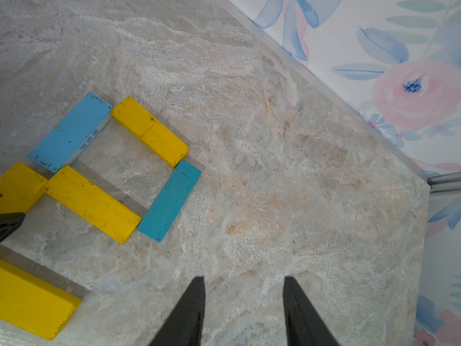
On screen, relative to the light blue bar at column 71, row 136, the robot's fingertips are lower.
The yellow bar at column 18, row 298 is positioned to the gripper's left.
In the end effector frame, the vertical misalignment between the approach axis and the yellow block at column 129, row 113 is 0.046m up.
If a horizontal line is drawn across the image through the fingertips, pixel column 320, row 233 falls above it.
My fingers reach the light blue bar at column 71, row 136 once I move 0.187m to the left, 0.030m up and 0.137m forward.
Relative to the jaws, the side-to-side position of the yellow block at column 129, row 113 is 0.139m to the left.
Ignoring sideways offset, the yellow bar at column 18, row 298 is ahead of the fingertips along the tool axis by 0.044m.
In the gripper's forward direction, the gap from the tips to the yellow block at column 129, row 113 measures 0.172m.
